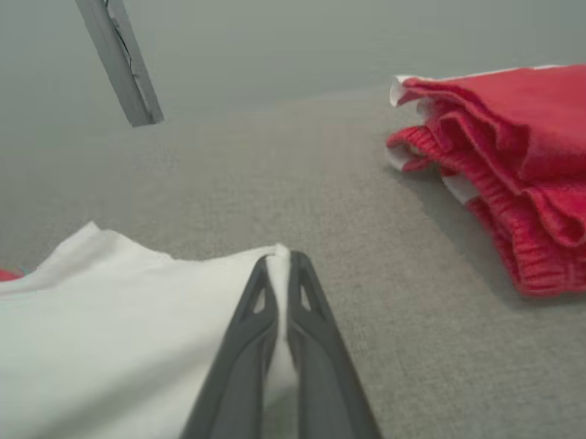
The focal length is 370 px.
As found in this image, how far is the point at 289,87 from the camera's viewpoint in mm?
648

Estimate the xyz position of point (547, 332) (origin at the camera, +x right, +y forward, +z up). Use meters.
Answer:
(0.091, 0.134, -0.041)

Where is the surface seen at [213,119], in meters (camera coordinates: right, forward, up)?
(-0.071, 0.327, 0.089)

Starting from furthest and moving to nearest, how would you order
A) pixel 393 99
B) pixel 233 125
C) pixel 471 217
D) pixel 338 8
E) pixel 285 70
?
pixel 285 70
pixel 338 8
pixel 233 125
pixel 393 99
pixel 471 217

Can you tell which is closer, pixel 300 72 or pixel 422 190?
pixel 422 190

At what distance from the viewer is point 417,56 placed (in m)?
0.641

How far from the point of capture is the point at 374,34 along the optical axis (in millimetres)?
609

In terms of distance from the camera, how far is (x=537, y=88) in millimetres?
190

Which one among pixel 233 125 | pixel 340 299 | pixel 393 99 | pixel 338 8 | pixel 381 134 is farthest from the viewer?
pixel 338 8

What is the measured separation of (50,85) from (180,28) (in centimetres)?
24.5

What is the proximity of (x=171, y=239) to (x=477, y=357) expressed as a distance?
0.477 ft

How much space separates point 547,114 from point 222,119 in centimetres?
24.7

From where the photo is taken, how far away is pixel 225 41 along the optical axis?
0.588 meters

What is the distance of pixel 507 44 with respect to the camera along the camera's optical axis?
64.5 centimetres

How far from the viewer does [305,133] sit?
275mm

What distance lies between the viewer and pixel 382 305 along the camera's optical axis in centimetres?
14.7

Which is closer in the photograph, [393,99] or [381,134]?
[393,99]

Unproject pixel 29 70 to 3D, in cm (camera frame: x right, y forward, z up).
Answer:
(-43.0, 57.8, 24.5)

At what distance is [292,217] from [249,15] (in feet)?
1.617

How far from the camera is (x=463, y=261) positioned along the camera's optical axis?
0.162 metres

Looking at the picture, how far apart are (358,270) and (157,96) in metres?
0.587

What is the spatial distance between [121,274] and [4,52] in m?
0.654

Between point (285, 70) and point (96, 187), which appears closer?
point (96, 187)
